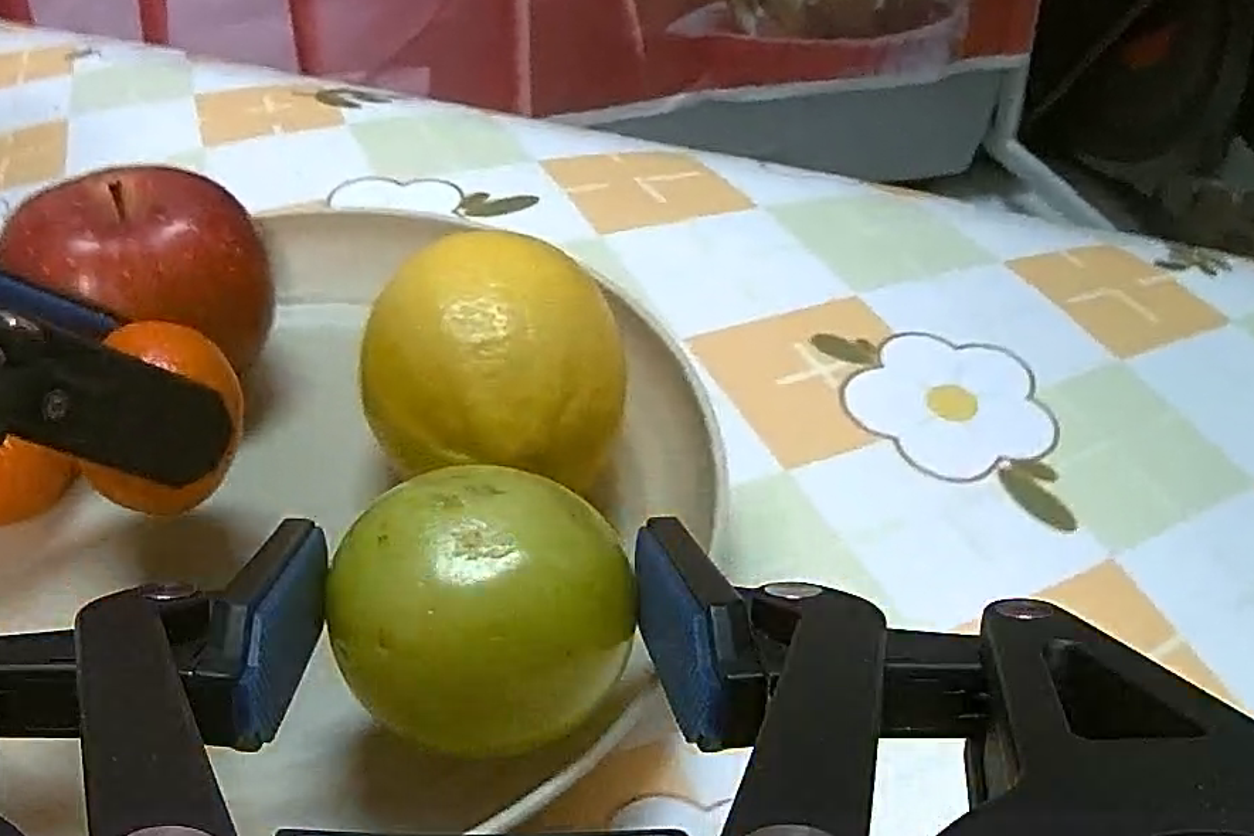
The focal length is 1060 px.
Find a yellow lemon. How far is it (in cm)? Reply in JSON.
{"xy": [490, 360], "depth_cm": 19.6}
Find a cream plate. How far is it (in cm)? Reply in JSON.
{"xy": [672, 381], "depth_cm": 22.7}
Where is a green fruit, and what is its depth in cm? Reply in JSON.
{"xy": [481, 607], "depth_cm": 12.5}
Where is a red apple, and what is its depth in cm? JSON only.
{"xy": [135, 245], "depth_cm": 22.7}
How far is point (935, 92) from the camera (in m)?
1.122
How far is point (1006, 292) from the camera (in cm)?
28.8
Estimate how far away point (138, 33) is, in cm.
86.5
